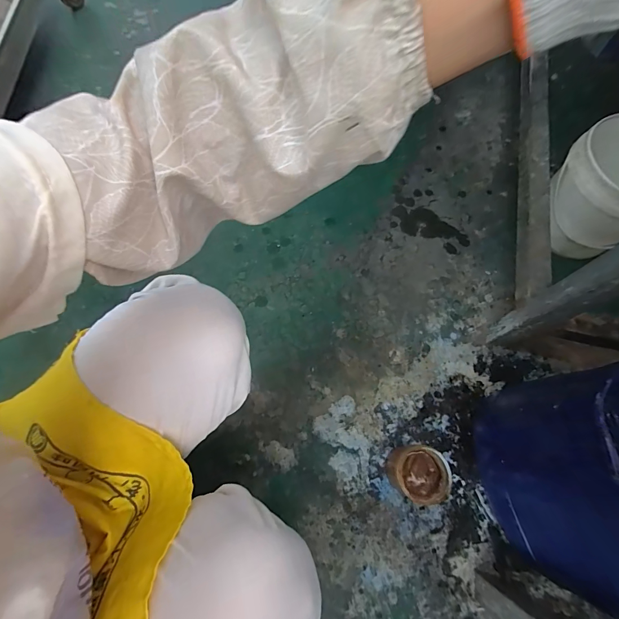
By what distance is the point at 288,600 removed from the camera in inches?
9.40

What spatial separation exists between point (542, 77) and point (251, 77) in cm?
94.1

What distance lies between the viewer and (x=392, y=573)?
553 mm

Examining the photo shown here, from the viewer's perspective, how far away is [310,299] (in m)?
0.724

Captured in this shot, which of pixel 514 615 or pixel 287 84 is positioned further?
pixel 514 615

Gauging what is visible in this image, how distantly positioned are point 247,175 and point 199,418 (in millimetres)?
236

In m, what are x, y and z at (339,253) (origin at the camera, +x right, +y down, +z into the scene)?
(0.068, -0.128, 0.766)

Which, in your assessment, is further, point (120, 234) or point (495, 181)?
point (495, 181)

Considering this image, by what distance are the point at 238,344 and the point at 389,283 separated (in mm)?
501

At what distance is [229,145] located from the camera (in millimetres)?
193

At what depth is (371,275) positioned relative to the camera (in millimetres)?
752

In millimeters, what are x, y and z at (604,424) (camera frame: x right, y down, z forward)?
(312, 122, 352)

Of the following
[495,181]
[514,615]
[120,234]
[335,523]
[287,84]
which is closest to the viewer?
[287,84]

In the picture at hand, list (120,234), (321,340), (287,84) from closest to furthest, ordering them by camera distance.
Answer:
1. (287,84)
2. (120,234)
3. (321,340)

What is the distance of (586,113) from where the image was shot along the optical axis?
3.039 ft

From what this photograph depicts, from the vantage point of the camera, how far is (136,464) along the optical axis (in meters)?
0.335

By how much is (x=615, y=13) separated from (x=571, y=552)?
1.789ft

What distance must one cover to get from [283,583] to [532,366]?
64.2 centimetres

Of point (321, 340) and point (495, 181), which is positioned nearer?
point (321, 340)

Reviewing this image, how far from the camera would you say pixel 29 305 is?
18.0cm

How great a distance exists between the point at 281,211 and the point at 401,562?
2.032 ft

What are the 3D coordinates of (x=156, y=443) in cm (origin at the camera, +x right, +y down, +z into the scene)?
(-14.9, 13.0, 32.3)

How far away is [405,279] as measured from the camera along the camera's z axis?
2.441ft
